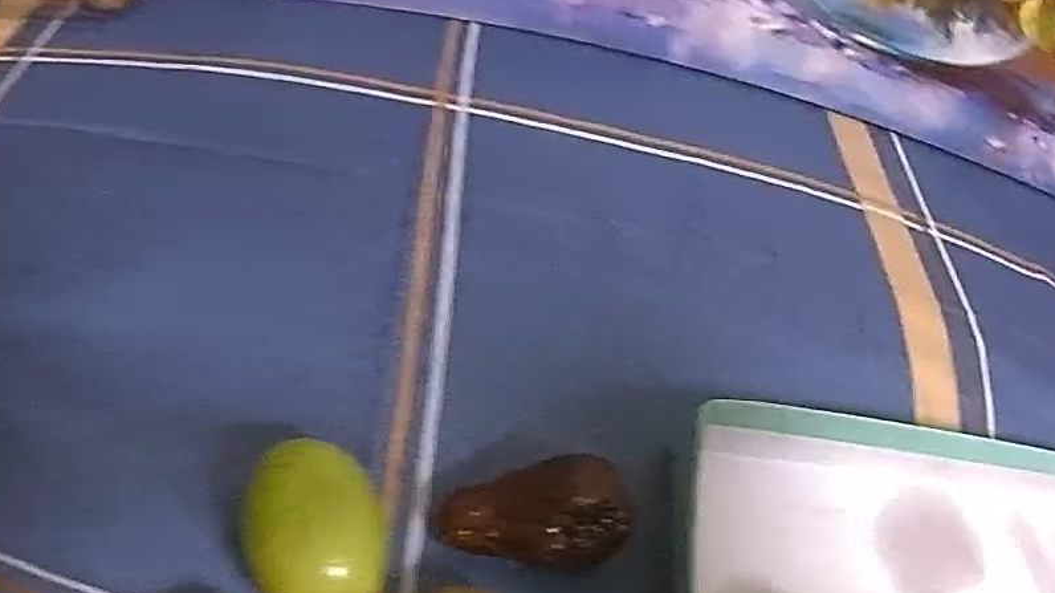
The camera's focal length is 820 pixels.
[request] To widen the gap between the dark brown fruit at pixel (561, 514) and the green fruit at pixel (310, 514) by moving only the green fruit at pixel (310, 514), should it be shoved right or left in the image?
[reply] left
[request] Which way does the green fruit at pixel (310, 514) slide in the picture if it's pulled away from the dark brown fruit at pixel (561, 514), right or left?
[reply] left
